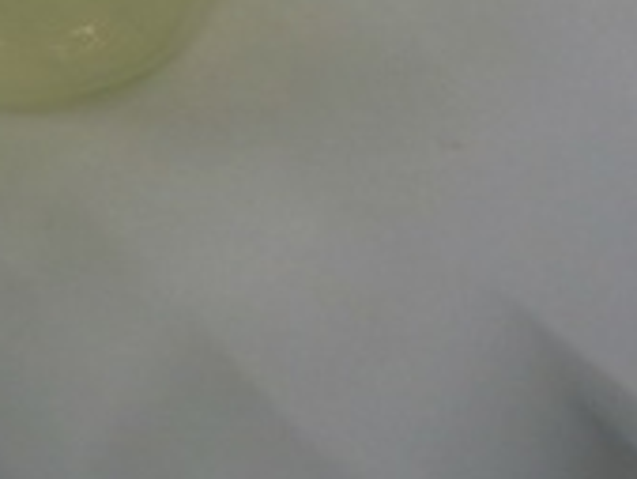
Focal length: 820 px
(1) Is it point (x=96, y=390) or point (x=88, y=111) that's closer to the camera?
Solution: Point (x=96, y=390).
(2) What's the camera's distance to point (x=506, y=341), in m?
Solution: 0.125 m.
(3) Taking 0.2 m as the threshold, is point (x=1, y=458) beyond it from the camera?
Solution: No.
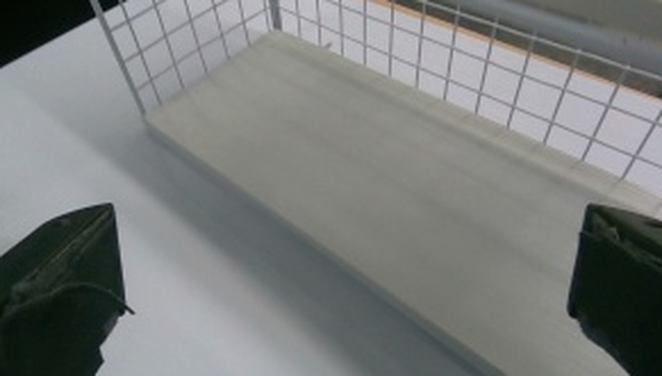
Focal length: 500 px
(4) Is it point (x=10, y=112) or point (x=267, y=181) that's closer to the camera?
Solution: Point (x=267, y=181).
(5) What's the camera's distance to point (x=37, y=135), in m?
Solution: 0.400 m.
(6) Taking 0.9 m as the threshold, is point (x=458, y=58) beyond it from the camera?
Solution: No.
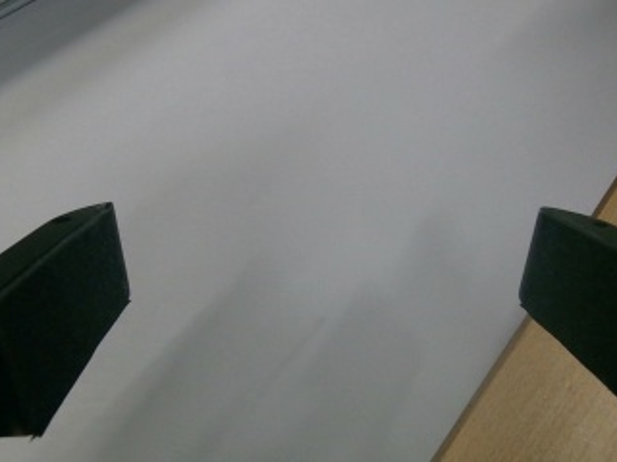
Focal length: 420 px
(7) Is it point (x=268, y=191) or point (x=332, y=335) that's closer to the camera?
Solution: Point (x=332, y=335).
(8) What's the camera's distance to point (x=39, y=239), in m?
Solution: 0.066 m.
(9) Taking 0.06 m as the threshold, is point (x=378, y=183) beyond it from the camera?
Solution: Yes.
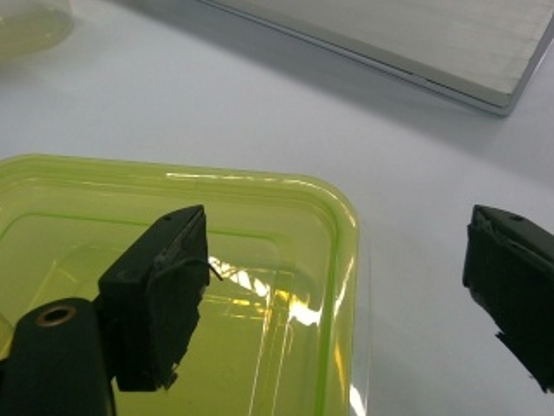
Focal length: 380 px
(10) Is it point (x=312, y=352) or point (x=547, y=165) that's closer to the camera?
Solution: Point (x=312, y=352).
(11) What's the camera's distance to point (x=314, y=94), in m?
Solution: 0.246 m.
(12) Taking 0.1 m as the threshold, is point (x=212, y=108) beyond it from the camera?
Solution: Yes.
